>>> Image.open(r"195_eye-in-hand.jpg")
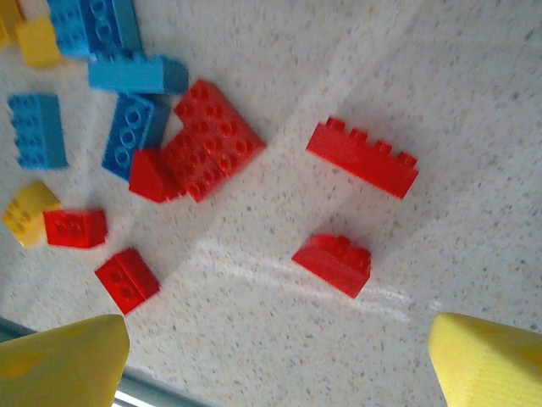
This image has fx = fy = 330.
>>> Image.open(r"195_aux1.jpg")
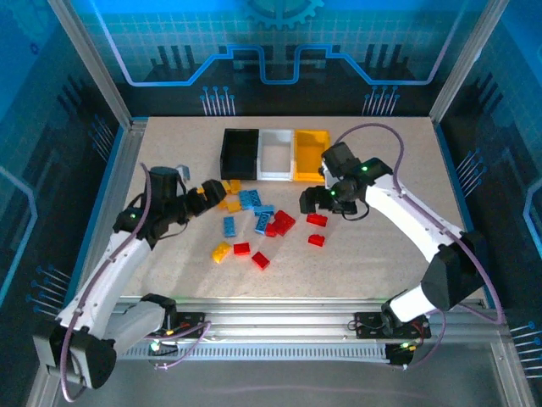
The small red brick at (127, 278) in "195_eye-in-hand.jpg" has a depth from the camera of 277 mm.
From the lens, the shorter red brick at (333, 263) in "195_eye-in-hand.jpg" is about 209 mm away.
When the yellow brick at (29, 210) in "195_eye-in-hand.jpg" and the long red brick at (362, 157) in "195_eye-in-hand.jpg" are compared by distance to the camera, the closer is the long red brick.
